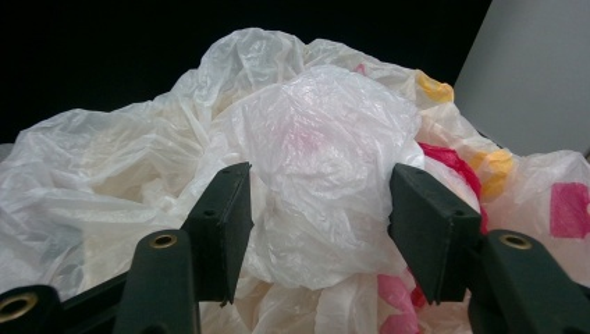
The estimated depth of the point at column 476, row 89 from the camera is 157.2 centimeters.
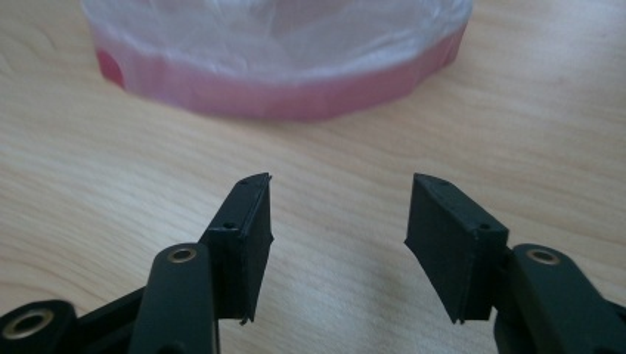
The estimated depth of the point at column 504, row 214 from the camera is 14.2 centimeters.
